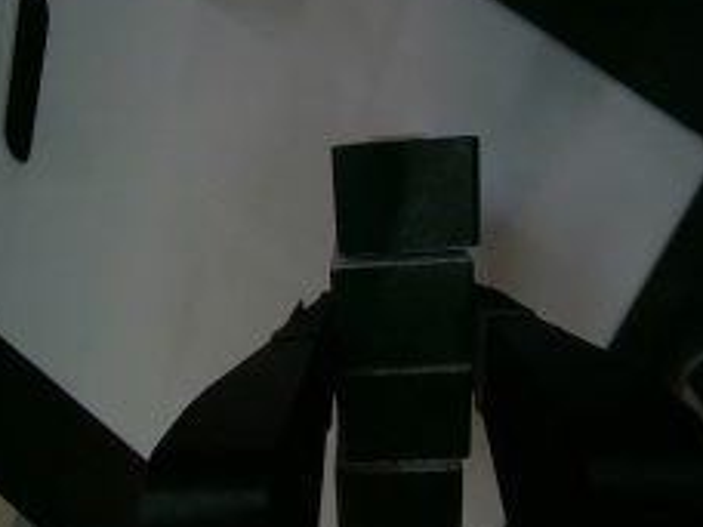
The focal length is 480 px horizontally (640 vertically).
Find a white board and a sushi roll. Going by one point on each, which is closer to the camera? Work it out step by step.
White board: at (198, 171), depth ≈ 26.9 cm
Sushi roll: at (408, 195), depth ≈ 12.0 cm
Comparison: 12.0 < 26.9
Closer: sushi roll
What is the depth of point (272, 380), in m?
0.093
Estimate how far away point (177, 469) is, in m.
0.072
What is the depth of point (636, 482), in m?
0.071
